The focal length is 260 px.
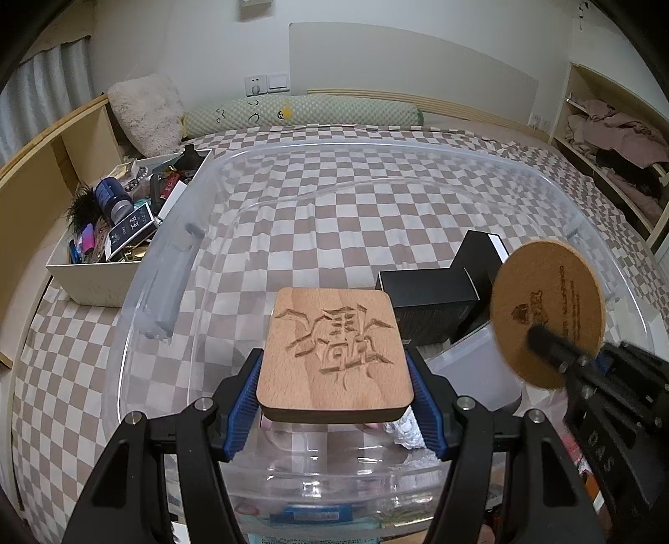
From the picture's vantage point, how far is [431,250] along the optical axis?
1.289 ft

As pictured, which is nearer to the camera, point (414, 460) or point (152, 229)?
point (414, 460)

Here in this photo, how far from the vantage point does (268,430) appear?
0.240m

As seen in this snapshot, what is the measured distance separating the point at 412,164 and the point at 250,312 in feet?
0.879

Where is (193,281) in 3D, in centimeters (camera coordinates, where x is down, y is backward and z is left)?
(-0.8, -35.8, 21.5)

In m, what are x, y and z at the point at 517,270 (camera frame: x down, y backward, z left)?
(-0.011, -0.130, -0.116)

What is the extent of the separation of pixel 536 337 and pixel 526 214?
0.555 metres

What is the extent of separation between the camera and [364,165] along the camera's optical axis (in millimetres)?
219

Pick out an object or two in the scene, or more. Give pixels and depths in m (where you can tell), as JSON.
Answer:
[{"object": "green bolster", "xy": [301, 111], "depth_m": 0.718}, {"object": "clear plastic bin", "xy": [376, 146]}, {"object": "checkered bed cover", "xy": [75, 356]}, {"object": "white open box", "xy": [104, 275]}, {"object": "cork coaster", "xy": [548, 317], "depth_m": 0.109}, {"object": "fluffy cushion", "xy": [146, 112], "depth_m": 0.483}]

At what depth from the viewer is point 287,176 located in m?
0.224

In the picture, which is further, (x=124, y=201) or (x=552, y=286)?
(x=124, y=201)

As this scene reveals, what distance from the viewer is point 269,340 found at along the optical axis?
11.0cm

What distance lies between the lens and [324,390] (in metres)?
0.091

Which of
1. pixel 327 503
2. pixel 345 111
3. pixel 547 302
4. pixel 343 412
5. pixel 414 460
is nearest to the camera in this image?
pixel 343 412

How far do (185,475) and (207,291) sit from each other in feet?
1.127

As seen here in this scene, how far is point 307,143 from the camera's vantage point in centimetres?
20.6

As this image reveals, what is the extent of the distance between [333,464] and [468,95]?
1.287 m

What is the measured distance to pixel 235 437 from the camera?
6.8cm
